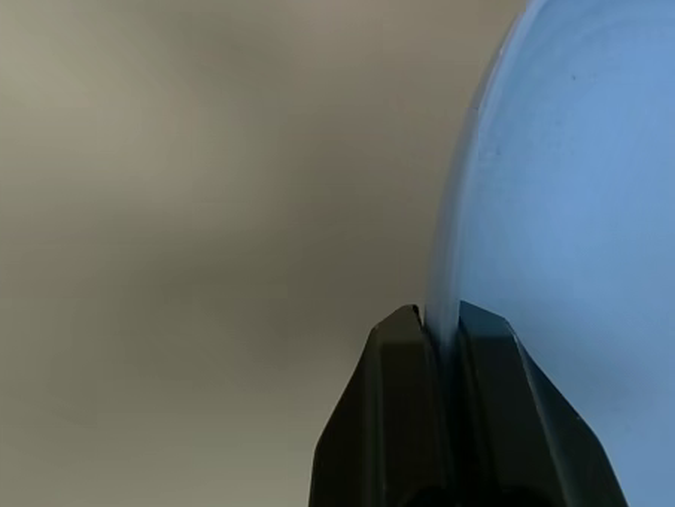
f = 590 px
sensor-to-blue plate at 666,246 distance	5.2 inches.
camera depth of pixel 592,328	4.8 inches.
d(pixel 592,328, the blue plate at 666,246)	1.2 inches.
